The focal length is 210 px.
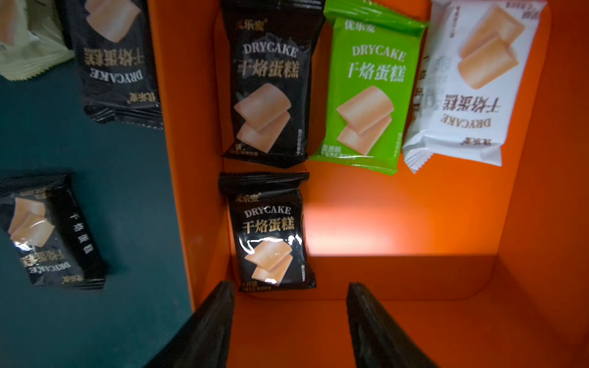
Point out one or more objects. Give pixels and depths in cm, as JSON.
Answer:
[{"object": "black packet", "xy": [267, 83], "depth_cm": 10.5}]

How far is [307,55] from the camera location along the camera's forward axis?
10.3cm

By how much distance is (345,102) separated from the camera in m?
0.11

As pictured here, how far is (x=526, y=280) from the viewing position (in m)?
0.12

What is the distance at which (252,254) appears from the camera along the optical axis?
0.416 feet

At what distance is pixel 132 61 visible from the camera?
0.347ft

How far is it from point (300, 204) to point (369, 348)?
2.68 inches

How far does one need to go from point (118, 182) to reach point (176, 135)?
97mm

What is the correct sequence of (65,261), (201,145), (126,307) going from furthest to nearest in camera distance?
(126,307), (65,261), (201,145)

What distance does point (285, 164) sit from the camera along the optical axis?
11.4cm

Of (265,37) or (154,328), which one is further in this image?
(154,328)

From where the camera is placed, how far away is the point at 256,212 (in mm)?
122

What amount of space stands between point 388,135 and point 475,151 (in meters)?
0.05

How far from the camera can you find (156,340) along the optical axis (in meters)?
0.17

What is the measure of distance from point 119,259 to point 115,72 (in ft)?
0.40

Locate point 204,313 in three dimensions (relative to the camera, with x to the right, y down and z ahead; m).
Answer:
(-0.029, 0.041, 0.068)

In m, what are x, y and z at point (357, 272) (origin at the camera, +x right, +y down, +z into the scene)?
(0.046, 0.062, 0.145)
